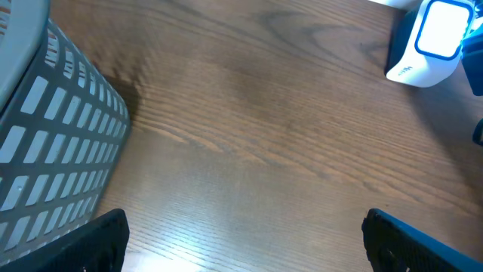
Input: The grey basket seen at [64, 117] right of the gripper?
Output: Nope
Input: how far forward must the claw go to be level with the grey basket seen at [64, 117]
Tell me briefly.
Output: 12.1 cm from the fingertips.
